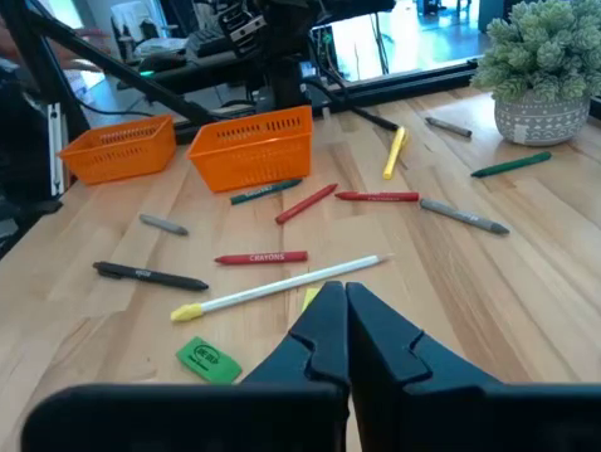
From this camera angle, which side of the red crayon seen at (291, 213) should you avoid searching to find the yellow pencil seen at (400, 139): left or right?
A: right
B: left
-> B
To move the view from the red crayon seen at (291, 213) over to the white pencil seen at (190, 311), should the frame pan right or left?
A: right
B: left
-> B
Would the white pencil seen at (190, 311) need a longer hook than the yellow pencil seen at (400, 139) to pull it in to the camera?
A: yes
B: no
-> B
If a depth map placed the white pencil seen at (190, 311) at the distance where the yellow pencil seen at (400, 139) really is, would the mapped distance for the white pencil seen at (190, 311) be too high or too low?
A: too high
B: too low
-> A
